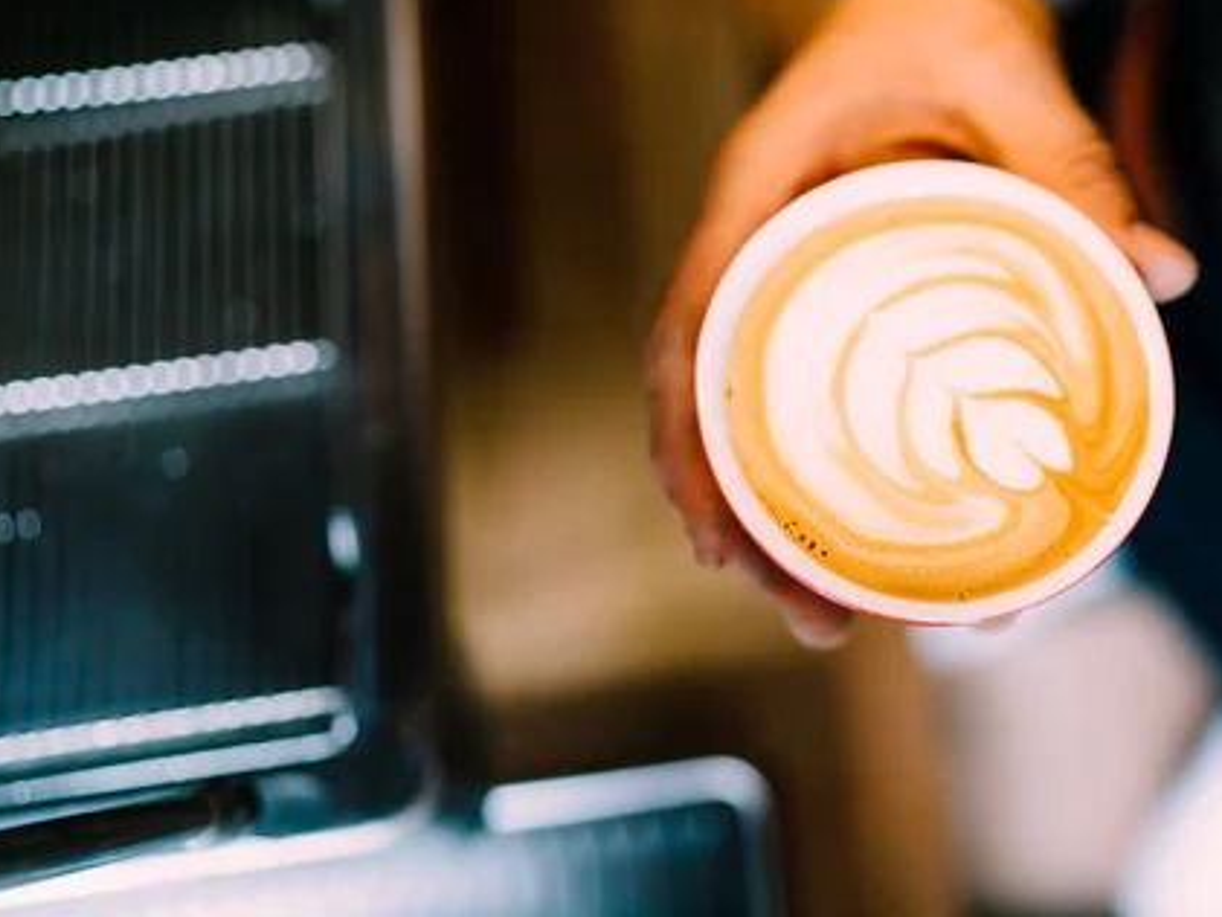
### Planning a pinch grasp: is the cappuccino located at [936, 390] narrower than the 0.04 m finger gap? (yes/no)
No

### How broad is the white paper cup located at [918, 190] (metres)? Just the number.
0.08

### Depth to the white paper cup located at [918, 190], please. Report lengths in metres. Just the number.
0.43

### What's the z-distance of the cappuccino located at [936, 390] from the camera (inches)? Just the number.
17

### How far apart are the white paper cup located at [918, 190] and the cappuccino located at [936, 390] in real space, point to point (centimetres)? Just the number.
4

